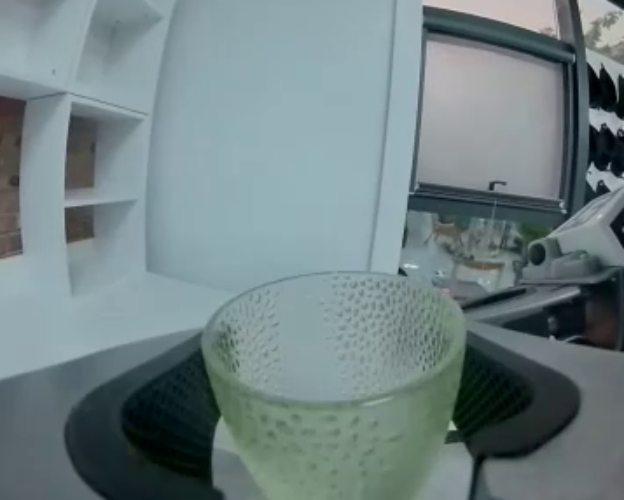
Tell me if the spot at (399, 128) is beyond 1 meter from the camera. nope
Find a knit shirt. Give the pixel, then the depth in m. There isn't a knit shirt in this view.
